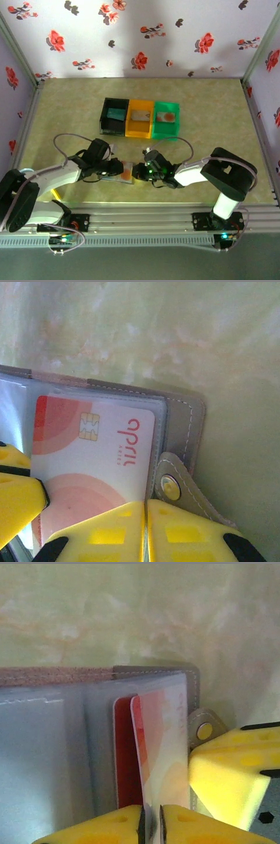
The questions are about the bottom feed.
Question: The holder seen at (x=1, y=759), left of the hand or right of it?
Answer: left

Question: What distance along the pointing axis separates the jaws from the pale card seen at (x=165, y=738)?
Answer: 2.3 cm

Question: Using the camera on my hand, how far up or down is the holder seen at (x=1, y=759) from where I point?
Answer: up: 2.0 cm

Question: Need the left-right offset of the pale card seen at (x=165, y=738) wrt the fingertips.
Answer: right: 0.4 cm

